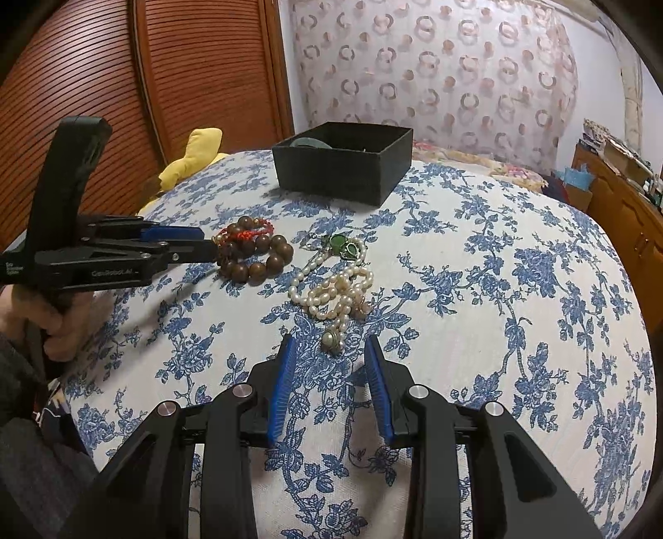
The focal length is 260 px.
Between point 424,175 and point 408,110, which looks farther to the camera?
point 408,110

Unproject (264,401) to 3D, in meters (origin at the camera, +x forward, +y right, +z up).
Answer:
(0.073, -0.021, -0.039)

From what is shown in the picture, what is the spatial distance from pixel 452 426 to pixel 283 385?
0.059 metres

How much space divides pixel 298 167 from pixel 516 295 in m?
0.240

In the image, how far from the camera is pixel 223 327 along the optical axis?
16.0cm

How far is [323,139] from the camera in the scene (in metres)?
0.324

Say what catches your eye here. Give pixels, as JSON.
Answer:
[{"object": "pearl necklace", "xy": [331, 290]}]

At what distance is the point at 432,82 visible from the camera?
1.381 m

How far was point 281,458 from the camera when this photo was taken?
0.101 m

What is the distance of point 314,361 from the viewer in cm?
13.9

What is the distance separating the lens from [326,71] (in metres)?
1.633

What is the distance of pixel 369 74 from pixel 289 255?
6.980 ft

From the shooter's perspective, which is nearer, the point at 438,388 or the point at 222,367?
the point at 438,388

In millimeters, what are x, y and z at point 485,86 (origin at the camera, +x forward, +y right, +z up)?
(1197, 1140, 1422)

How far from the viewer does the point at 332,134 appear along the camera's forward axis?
0.327 meters

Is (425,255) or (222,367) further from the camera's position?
(425,255)

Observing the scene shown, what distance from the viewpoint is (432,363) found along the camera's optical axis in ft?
0.424

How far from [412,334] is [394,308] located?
22 millimetres
